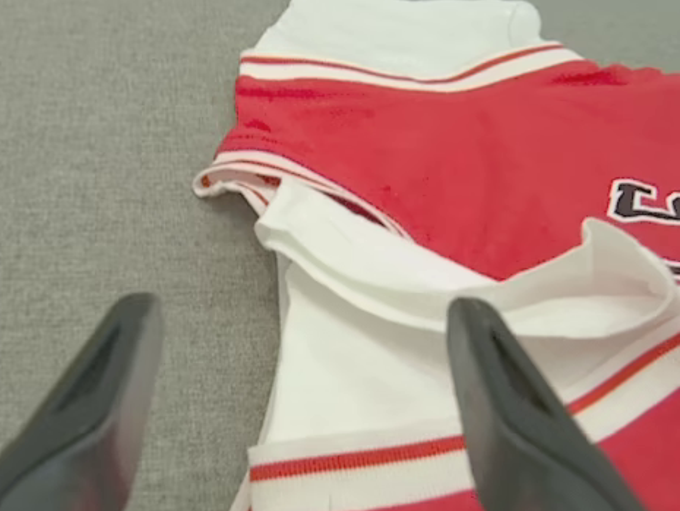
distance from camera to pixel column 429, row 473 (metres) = 0.174
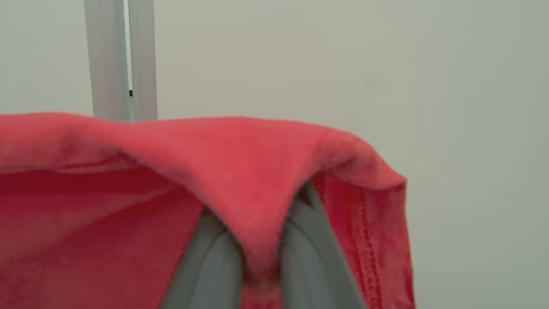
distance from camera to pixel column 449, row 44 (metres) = 0.392
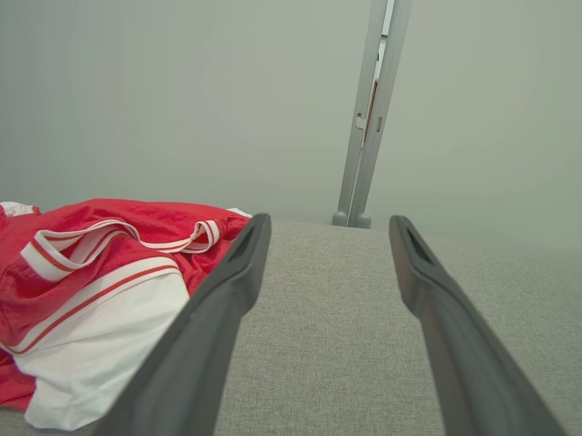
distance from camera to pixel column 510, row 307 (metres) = 0.317
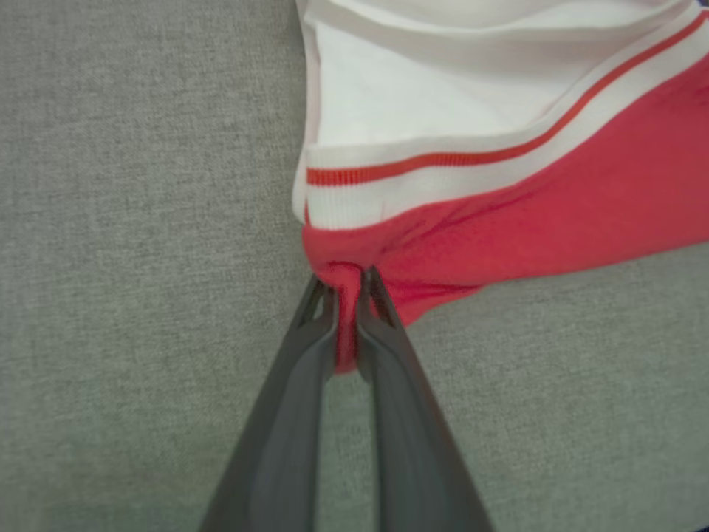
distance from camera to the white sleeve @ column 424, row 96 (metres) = 0.119
